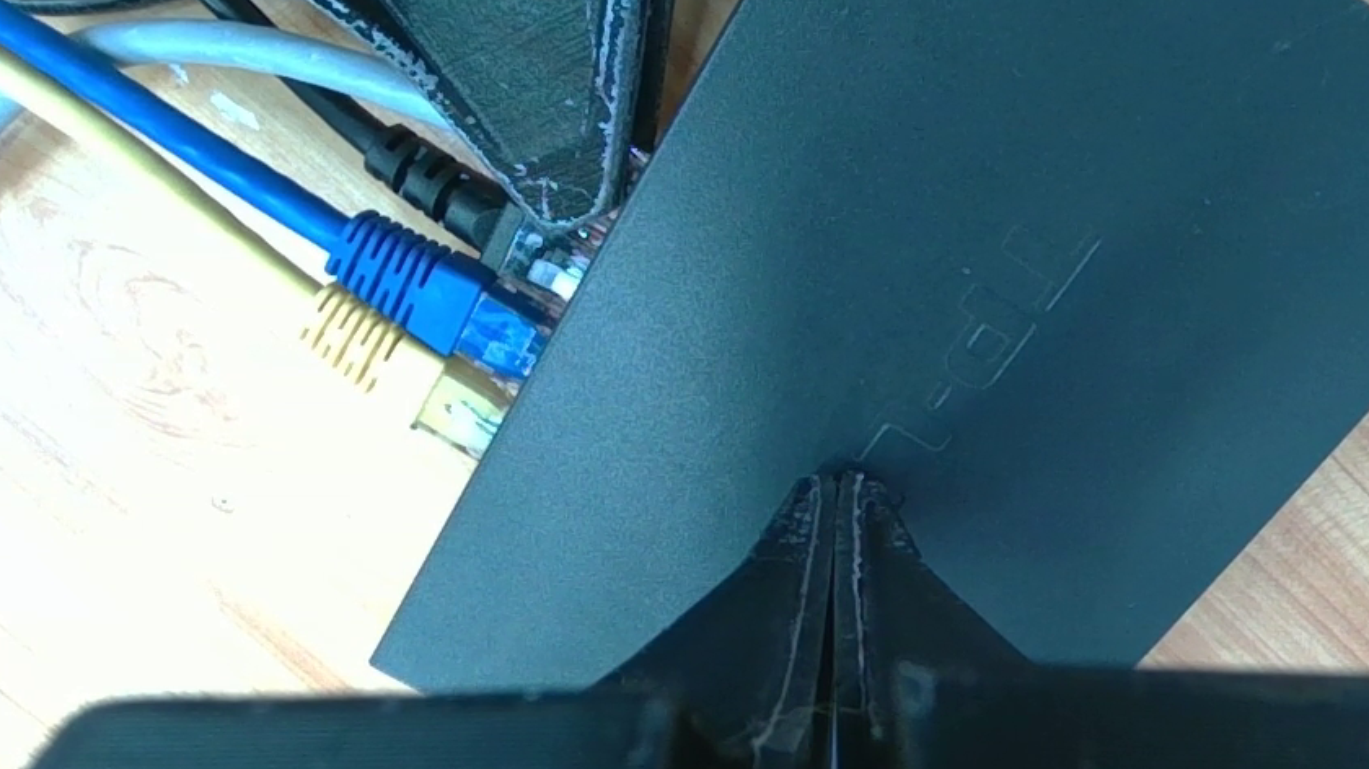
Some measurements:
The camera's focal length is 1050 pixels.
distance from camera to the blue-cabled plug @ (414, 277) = 15.4cm
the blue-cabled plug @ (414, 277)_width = 1.4cm
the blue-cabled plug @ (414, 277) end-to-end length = 3.3cm
